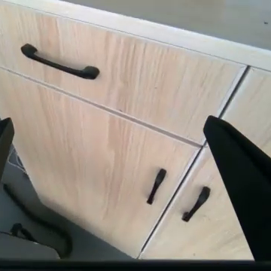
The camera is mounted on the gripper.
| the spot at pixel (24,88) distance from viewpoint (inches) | 16.3 |
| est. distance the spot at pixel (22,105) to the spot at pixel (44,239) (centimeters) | 75.5 |
